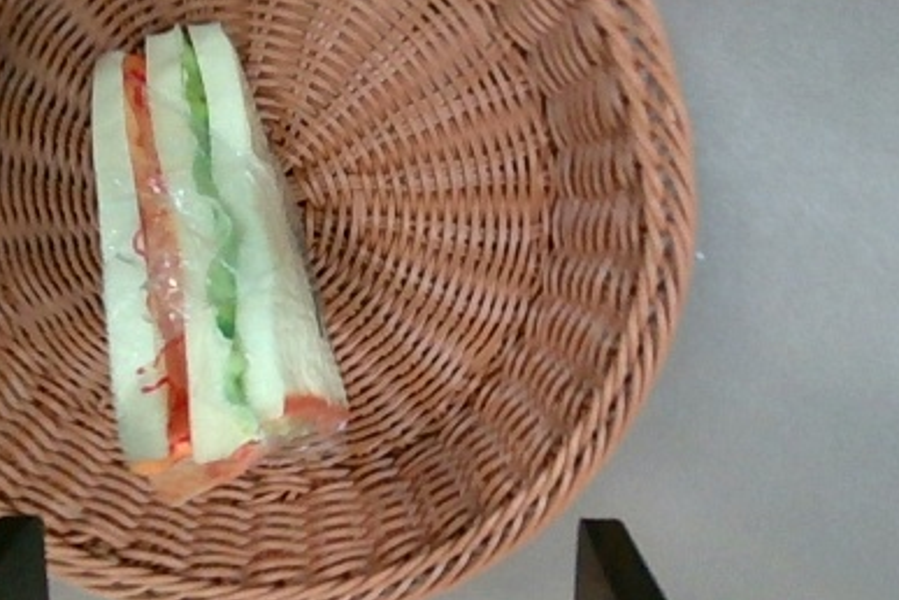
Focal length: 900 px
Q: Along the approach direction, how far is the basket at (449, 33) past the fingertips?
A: The forward distance from the fingertips along the gripper's pointing direction to the basket at (449, 33) is 166 mm.
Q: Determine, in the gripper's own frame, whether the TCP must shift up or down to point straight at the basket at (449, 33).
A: In the gripper's own frame, the vertical direction toward the basket at (449, 33) is up.
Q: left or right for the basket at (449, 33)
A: Horizontally, the basket at (449, 33) is offset from the gripper to the right.
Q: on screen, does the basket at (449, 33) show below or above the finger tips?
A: The basket at (449, 33) appears above the finger tips in the 2D image.
